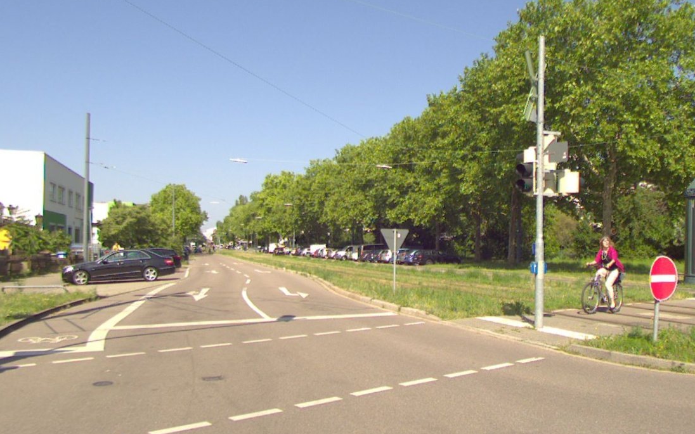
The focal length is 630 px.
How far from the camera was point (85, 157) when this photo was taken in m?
47.6

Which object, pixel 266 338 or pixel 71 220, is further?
pixel 71 220

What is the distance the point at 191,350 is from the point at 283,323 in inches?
123

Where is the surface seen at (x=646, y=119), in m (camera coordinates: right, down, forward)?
(14.61, -4.58, 30.73)

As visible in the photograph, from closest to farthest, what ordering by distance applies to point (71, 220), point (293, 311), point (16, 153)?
point (293, 311)
point (16, 153)
point (71, 220)

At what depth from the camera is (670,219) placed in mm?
60527

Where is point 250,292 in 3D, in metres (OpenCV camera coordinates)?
(-3.11, 2.34, 20.25)

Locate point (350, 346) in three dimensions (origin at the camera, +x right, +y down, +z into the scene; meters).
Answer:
(0.04, 1.83, 9.21)

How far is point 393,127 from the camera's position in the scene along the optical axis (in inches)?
2707

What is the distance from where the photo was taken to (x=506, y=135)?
44915 millimetres

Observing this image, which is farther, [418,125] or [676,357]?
[418,125]

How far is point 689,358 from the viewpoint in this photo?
7746 millimetres

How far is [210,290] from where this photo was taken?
68.6ft

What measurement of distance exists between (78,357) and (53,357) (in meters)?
0.35

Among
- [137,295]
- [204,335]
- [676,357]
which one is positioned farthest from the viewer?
[137,295]

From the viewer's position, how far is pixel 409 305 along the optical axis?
555 inches

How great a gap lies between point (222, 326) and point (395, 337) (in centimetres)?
341

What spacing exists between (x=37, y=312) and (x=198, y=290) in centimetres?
740

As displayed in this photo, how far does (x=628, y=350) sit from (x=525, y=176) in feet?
13.2

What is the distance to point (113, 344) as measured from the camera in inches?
375

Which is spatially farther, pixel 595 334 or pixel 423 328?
pixel 423 328

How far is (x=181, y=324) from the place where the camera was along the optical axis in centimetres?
1189

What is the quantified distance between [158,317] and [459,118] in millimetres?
34485
